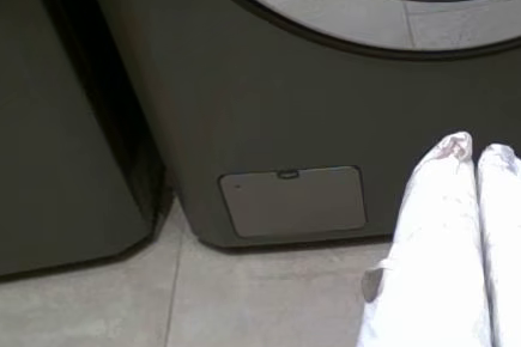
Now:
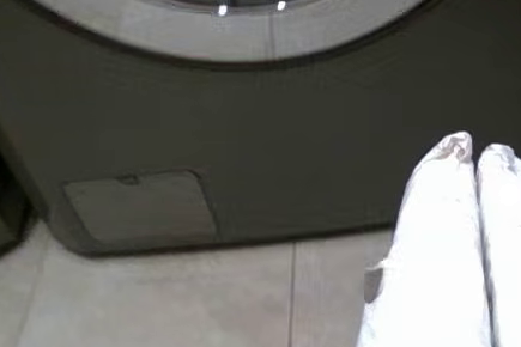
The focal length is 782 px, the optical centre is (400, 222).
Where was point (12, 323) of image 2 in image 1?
[159, 320]
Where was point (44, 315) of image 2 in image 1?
[191, 311]
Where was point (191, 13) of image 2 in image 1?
[388, 0]
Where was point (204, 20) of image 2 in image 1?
[399, 8]
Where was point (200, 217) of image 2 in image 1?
[352, 211]
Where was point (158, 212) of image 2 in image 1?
[313, 205]
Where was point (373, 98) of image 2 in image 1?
out of view
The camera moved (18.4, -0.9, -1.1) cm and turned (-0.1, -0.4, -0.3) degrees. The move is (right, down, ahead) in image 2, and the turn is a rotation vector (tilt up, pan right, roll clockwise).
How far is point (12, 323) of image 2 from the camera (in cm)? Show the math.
In image 1: (159, 320)
Lens distortion: small
Corrected for the turn = (159, 320) rotated by (0.1, 0.4, 0.3) degrees = (165, 317)
Shift in x = 165 - 12 = 153 px
Pixels from centre = 165 - 400 = -235 px
Depth = (focal length × move right - pixels from centre × move ahead) / shift = (782 × 18.4 - (-235) × (-1.1)) / 153 = (14388.8 - 258.5) / 153 = 14130.3 / 153 = 92.4 cm
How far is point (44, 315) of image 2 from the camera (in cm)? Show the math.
In image 1: (191, 311)
Lens distortion: small
Corrected for the turn = (191, 311) rotated by (0.1, 0.4, 0.3) degrees = (196, 308)
Shift in x = 196 - 44 = 152 px
Pixels from centre = 196 - 400 = -204 px
Depth = (focal length × move right - pixels from centre × move ahead) / shift = (782 × 18.4 - (-204) × (-1.1)) / 152 = (14388.8 - 224.4) / 152 = 14164.4 / 152 = 93.2 cm
